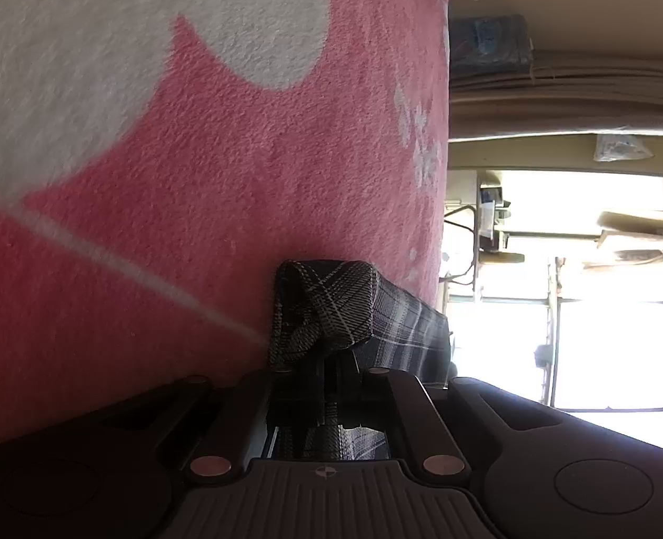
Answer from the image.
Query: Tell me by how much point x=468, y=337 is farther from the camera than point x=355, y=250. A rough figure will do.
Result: 245 cm
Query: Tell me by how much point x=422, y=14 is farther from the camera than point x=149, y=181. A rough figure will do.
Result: 26 cm
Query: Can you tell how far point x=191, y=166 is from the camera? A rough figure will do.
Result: 9 cm
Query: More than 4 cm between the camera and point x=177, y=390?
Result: yep
